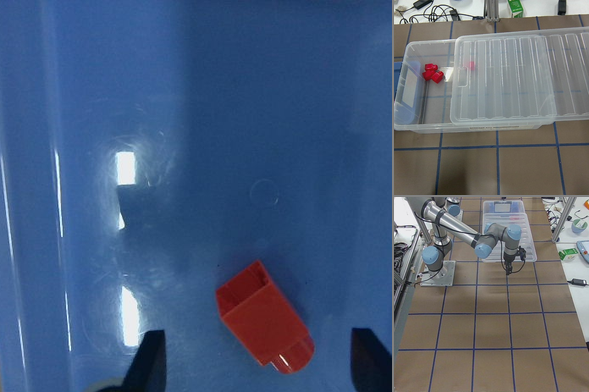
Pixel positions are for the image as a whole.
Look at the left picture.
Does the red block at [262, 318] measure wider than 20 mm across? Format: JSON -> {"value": true}
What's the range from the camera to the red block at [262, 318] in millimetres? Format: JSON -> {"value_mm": 197}
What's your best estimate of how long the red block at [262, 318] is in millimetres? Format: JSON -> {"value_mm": 59}
